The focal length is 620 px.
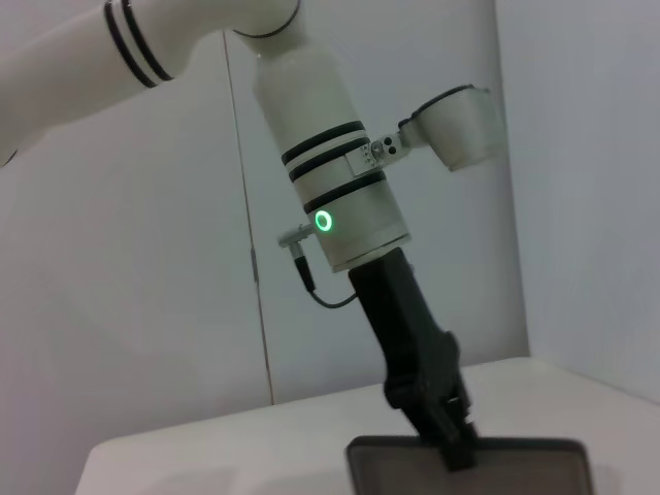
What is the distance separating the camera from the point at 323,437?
26.32 inches

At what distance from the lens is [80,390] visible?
0.77 meters

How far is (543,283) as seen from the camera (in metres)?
0.82

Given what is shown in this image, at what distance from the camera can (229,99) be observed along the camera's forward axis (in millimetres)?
800

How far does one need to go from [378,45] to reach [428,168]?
17.2cm

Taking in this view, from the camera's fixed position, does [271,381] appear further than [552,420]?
Yes

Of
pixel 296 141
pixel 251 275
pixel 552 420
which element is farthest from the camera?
pixel 251 275

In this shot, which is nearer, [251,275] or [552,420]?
[552,420]

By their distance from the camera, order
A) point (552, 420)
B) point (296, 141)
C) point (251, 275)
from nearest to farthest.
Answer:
point (296, 141), point (552, 420), point (251, 275)

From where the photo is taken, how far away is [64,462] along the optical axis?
763mm

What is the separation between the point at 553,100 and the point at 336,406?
45.1 cm

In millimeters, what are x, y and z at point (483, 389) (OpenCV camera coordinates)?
(181, 174, 778)

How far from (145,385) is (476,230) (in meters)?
0.48

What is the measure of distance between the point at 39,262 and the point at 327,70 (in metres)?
0.52

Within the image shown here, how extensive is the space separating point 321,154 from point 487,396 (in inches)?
18.50

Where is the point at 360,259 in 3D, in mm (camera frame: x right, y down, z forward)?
(15, 6, 396)

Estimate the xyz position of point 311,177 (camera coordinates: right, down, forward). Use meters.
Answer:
(-0.016, -0.045, 0.396)

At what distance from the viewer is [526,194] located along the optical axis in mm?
828

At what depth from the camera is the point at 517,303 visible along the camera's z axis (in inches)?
34.77

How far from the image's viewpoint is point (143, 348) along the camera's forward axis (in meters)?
0.78

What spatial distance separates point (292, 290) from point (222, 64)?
0.995 feet

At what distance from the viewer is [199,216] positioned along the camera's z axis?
31.41 inches
